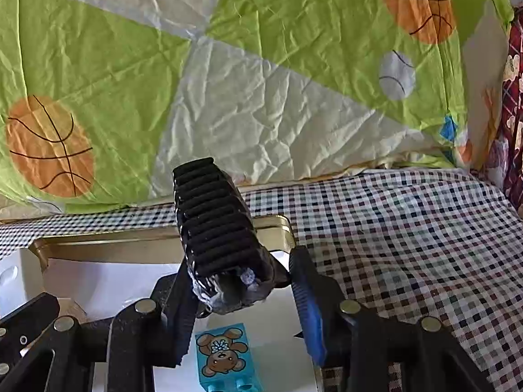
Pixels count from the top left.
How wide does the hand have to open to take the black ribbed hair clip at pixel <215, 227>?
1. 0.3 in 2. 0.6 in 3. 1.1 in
3
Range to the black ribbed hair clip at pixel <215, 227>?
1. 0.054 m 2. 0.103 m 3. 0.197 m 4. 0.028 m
2
